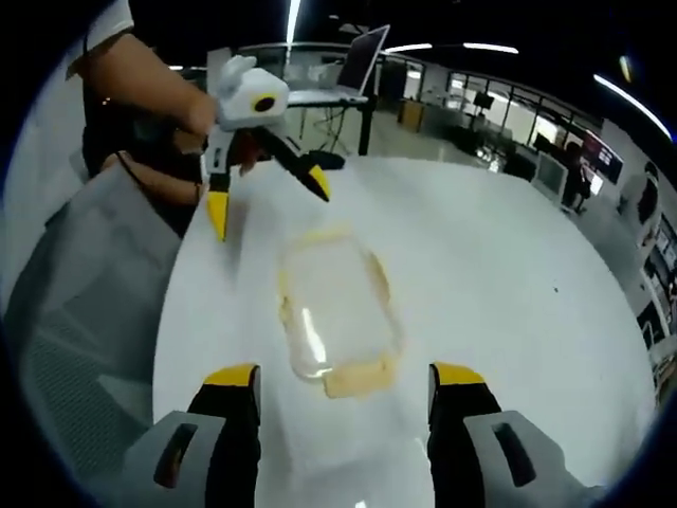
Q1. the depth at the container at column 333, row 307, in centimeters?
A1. 22.6 centimeters.

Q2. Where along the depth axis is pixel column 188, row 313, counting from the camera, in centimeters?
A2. 19.8 centimeters.

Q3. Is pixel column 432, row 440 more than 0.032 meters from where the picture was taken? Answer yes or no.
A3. Yes.

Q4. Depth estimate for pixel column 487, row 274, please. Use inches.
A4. 10.9 inches.

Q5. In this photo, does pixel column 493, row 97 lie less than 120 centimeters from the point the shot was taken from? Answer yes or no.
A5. No.

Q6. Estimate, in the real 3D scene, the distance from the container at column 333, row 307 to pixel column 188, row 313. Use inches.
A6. 6.3 inches.

